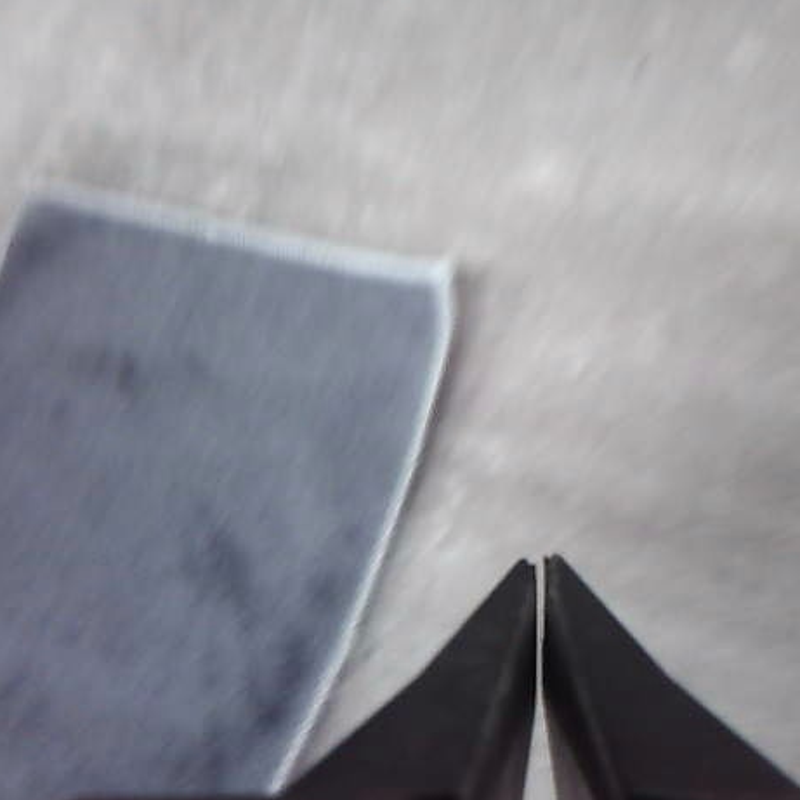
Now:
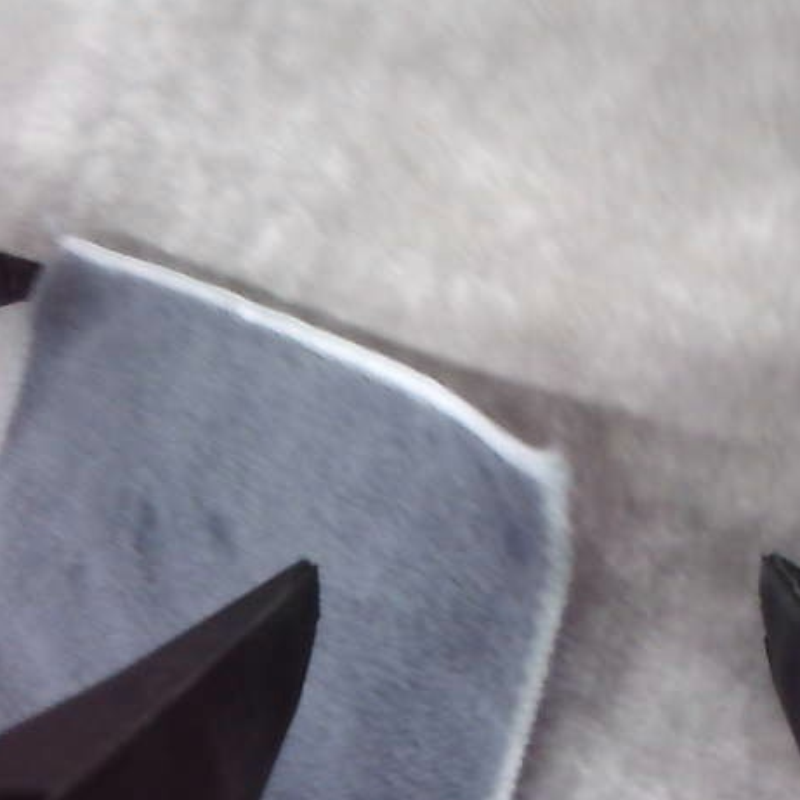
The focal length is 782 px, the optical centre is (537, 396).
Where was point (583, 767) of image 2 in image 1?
[456, 438]
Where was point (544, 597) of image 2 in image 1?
[431, 362]
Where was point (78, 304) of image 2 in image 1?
[48, 233]
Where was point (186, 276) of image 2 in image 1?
[154, 209]
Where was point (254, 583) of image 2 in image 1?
[226, 391]
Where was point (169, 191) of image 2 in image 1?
[134, 154]
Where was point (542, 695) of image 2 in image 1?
[431, 409]
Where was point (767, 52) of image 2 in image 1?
[547, 88]
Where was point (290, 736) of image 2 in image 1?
[262, 470]
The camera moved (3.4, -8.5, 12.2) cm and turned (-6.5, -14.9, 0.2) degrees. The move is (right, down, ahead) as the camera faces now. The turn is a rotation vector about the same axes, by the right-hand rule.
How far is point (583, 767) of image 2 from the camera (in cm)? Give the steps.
In image 1: (456, 438)
Lens distortion: small
With the camera's turn undone = (456, 438) rotated by (6.5, 14.9, -0.2) degrees = (661, 349)
Parallax in y = 349 - 767 = -418 px
Pixels from centre = 349 - 396 = -47 px
Depth = (focal length * move down - pixels from centre * move ahead) / parallax = (782 * (-8.5) - (-47) * 12.2) / (-418) = (-6647 - (-573.4)) / (-418) = -6073.6 / (-418) = 14.5 cm
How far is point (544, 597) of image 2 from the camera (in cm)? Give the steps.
In image 1: (431, 362)
Lens distortion: small
With the camera's turn undone = (431, 362) rotated by (6.5, 14.9, -0.2) degrees = (635, 272)
Parallax in y = 272 - 597 = -325 px
Pixels from centre = 272 - 396 = -124 px
Depth = (focal length * move down - pixels from centre * move ahead) / parallax = (782 * (-8.5) - (-124) * 12.2) / (-325) = (-6647 - (-1512.8)) / (-325) = -5134.2 / (-325) = 15.8 cm
